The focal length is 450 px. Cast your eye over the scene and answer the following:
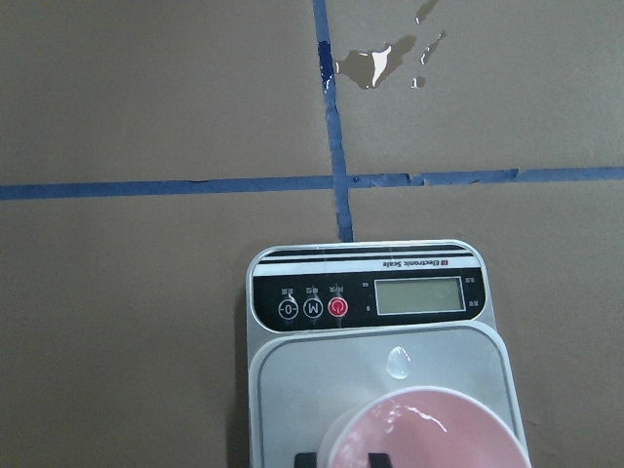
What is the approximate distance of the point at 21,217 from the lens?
0.29 meters

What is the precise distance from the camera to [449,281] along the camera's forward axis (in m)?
0.28

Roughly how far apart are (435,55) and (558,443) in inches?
11.16

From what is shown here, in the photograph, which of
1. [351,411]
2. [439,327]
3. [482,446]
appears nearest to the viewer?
[482,446]

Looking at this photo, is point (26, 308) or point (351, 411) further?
point (26, 308)

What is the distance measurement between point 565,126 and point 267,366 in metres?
0.28

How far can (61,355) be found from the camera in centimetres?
26.6

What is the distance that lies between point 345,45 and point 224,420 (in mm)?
276

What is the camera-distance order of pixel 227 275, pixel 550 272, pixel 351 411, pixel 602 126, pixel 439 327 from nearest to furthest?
1. pixel 351 411
2. pixel 439 327
3. pixel 227 275
4. pixel 550 272
5. pixel 602 126

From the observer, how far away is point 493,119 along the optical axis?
340 mm

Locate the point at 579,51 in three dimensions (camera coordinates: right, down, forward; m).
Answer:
(0.216, -0.150, 0.365)

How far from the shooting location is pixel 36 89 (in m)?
0.31

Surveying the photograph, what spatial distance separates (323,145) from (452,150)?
9.5 centimetres

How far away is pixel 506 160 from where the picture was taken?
33.1cm

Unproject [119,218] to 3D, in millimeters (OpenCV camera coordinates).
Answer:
(-124, -11, 291)

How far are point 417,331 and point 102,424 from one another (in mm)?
188

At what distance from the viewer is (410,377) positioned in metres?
0.25

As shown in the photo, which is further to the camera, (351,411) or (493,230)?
(493,230)

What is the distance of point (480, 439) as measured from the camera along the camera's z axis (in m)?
0.21

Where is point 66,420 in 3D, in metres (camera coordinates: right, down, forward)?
(-0.139, 0.104, 0.256)

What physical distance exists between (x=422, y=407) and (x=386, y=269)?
0.284 ft

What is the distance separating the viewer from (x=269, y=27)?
34.2 cm

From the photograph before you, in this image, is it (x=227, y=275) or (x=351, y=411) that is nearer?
(x=351, y=411)
